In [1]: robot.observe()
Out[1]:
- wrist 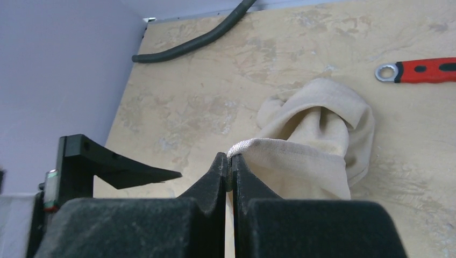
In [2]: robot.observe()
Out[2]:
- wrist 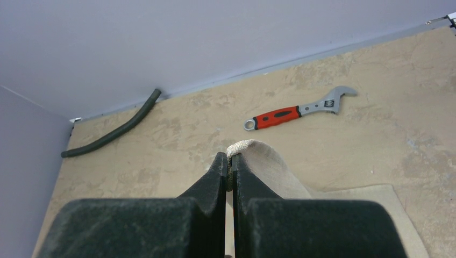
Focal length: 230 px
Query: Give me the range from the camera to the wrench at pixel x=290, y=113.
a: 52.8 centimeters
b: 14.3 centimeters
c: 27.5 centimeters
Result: a
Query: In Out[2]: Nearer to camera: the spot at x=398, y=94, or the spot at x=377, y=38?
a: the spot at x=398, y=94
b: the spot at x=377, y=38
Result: a
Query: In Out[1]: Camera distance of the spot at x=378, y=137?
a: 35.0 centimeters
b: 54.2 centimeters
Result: a
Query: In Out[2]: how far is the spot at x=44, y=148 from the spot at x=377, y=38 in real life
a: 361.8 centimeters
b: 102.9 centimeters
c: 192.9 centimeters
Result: b
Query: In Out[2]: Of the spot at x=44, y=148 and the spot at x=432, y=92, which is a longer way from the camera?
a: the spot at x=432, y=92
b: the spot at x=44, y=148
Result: b
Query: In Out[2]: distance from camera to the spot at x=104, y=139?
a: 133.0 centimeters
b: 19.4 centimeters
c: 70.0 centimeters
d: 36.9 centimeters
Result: c
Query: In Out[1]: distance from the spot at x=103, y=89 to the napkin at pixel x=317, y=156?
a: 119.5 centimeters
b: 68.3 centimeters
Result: b
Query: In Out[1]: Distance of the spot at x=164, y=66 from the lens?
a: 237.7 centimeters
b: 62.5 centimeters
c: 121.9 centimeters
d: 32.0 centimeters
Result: b
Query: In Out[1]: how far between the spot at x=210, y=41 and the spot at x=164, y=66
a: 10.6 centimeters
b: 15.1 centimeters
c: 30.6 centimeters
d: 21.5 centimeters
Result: b
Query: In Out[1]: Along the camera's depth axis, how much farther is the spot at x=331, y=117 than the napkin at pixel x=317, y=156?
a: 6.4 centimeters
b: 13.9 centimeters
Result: b
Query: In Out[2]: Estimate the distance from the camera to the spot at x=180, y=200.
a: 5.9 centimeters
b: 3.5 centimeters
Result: b
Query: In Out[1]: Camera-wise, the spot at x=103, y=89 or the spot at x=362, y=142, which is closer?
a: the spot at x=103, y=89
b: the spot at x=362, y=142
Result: b
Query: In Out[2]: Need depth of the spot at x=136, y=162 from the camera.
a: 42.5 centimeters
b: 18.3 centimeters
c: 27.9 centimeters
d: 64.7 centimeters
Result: d
